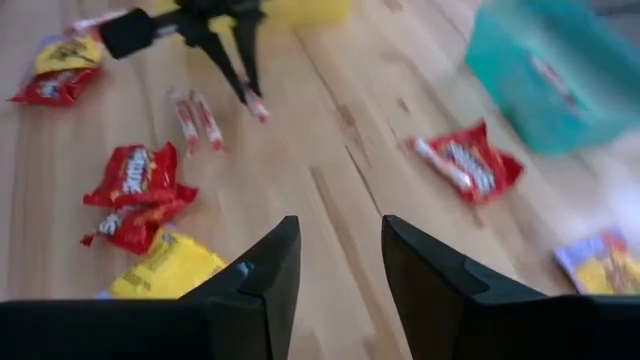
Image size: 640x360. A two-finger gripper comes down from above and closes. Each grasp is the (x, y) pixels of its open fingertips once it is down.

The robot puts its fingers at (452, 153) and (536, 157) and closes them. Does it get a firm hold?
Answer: No

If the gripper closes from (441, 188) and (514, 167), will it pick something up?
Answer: Yes

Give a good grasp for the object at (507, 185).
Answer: [[471, 122], [520, 192]]

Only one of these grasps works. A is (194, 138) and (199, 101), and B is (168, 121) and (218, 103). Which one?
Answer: B

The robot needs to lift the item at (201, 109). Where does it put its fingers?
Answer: [[171, 132], [223, 115]]

